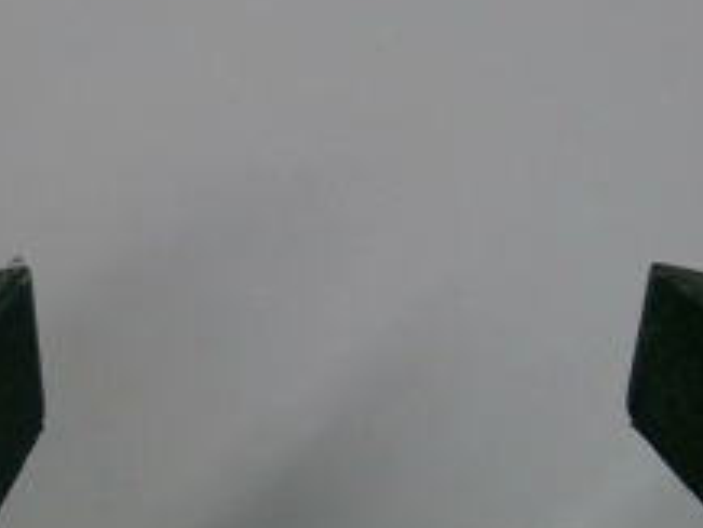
(1) From the camera's viewpoint, is the point at x=11, y=293 closer in than the point at x=370, y=380?
(A) Yes
(B) No
Solution: (A)
(2) From the camera's viewpoint, is the point at x=636, y=493 closer in than the point at x=144, y=14?
(A) Yes
(B) No
Solution: (A)
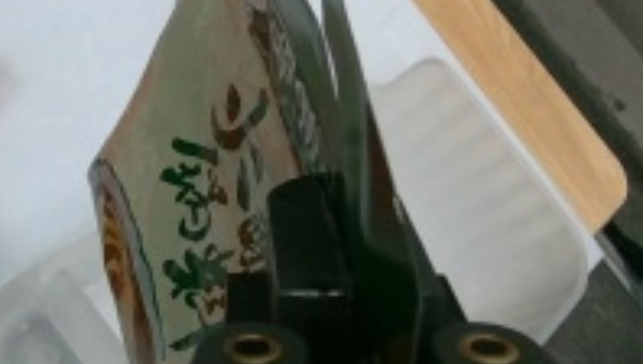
(3) From the camera's viewpoint, is the point at x=612, y=352 closer in than the point at x=576, y=294?
(A) No
(B) Yes
Solution: (A)
(4) From the camera's viewpoint, is the point at x=459, y=216 closer in than the point at x=105, y=336?
(A) No
(B) Yes
Solution: (A)
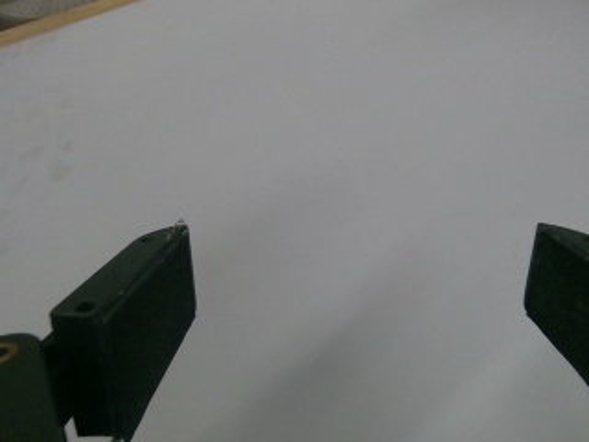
(5) From the camera's viewpoint, is the point at x=416, y=275 closer in than the point at x=249, y=105?
(A) Yes
(B) No
Solution: (A)
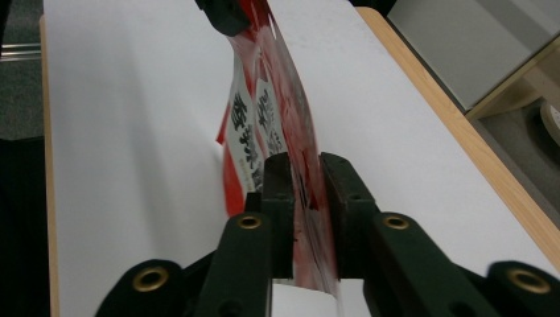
(6) From the camera's viewpoint, is the point at x=64, y=184 closer in than the point at x=379, y=91?
(A) No
(B) Yes
Solution: (B)
